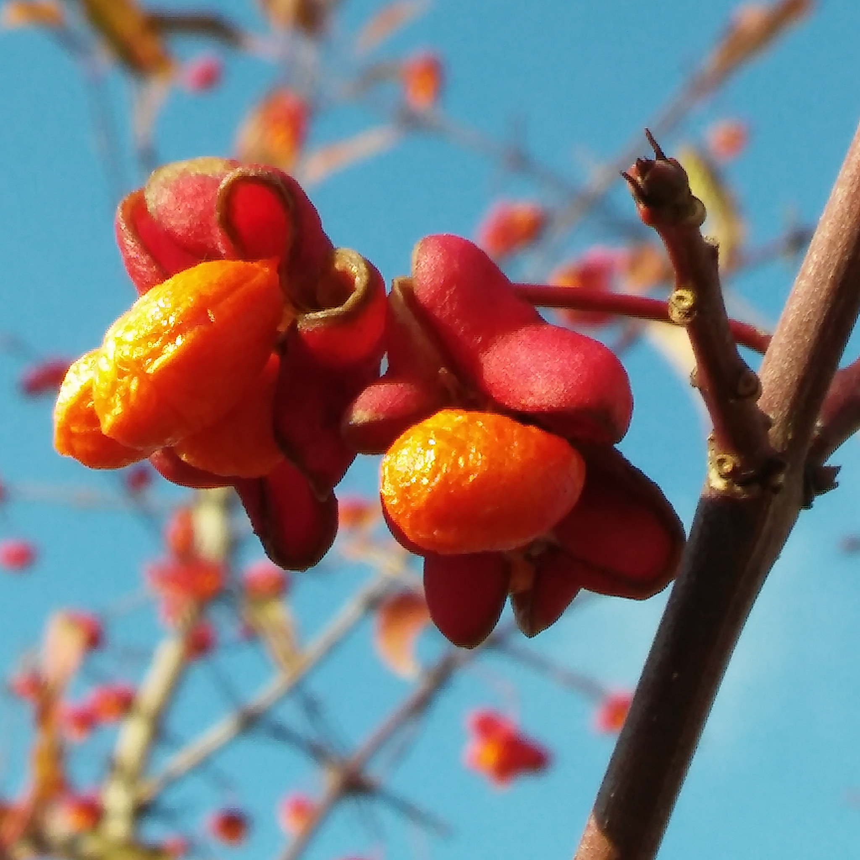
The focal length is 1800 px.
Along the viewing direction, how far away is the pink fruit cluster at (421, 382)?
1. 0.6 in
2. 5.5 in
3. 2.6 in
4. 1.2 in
3
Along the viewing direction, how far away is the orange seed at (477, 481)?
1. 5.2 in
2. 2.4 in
2
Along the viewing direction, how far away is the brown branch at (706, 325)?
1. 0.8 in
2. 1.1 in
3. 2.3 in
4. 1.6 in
3
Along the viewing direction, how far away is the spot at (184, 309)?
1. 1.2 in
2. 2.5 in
2
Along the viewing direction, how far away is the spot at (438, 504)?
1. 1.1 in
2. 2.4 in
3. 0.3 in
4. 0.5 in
2
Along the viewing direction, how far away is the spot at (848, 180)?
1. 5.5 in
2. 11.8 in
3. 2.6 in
3
